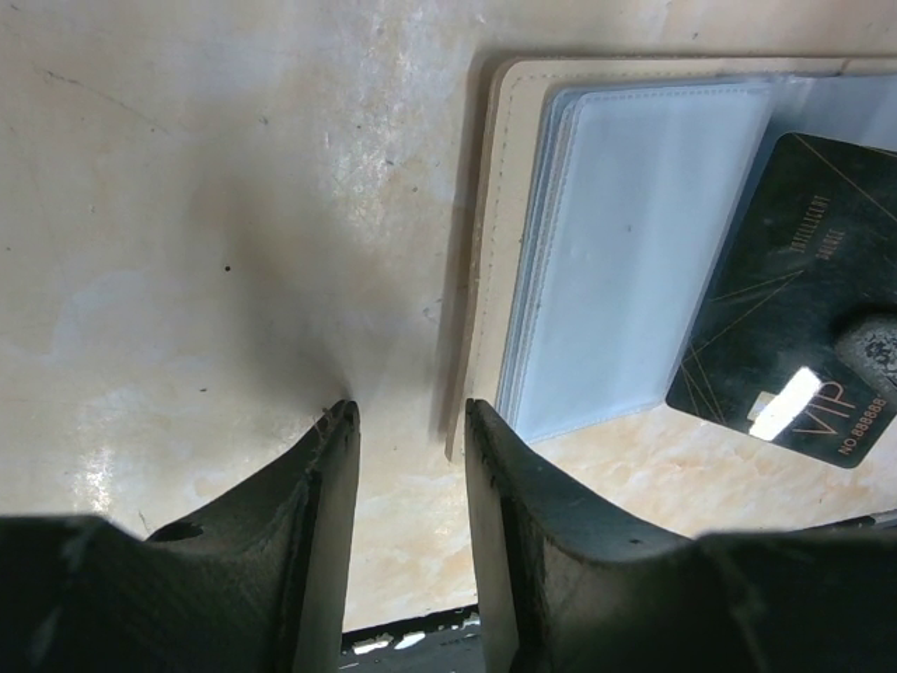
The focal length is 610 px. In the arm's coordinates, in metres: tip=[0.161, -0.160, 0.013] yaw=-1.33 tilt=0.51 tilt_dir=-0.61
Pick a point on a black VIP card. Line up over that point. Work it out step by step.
Black VIP card: at (864, 237)
Where the gripper would land: (396, 396)
Offset right in the image ≈ 0.109 m
Offset up in the image ≈ 0.038 m
Image right, in the arm's axes = (cos(yaw), sin(yaw)) = (cos(-1.33), sin(-1.33)) = (0.238, -0.971)
Image up, in the arm's axes = (-sin(yaw), cos(yaw)) = (0.971, 0.238)
Move = offset right * image right + offset up * image up = 0.109 * (0.238, -0.971) + 0.038 * (0.971, 0.238) = (0.063, -0.097) m
Goal = tip + move = (0.161, -0.160) + (0.063, -0.097) = (0.224, -0.257) m
Length of the move = sqrt(0.063^2 + (-0.097)^2) = 0.116 m
Lined up already (within 0.02 m)? 0.116 >= 0.02, so no
